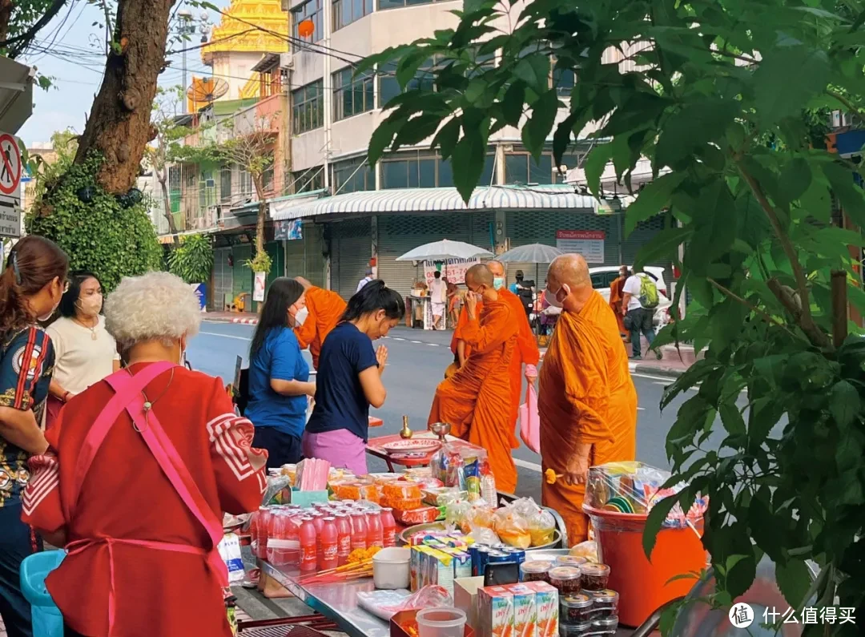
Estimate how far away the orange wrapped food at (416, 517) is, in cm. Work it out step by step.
Opposite edges: (395, 518), (440, 513)
Real span ≈ 19.7 cm
Span in the image = √((440 - 395)² + (518 - 513)²) = 45 px
Focal length ≈ 940 px
Distance = focal length · real span / span in the image = 940 · 19.7 / 45 = 411.5 cm
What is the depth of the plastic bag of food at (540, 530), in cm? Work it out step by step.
Opposite edges: (542, 509), (542, 545)
Real span ≈ 14.4 cm
Span in the image = 545 - 509 = 36 px
Distance = focal length · real span / span in the image = 940 · 14.4 / 36 = 376.0 cm
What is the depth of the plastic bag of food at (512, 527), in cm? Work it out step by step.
Opposite edges: (493, 516), (530, 544)
Real span ≈ 18.2 cm
Span in the image = √((530 - 493)² + (544 - 516)²) = 46 px
Distance = focal length · real span / span in the image = 940 · 18.2 / 46 = 371.9 cm
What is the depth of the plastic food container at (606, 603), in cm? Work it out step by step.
Opposite edges: (605, 589), (605, 618)
Real span ≈ 9.3 cm
Span in the image = 618 - 589 = 29 px
Distance = focal length · real span / span in the image = 940 · 9.3 / 29 = 301.4 cm
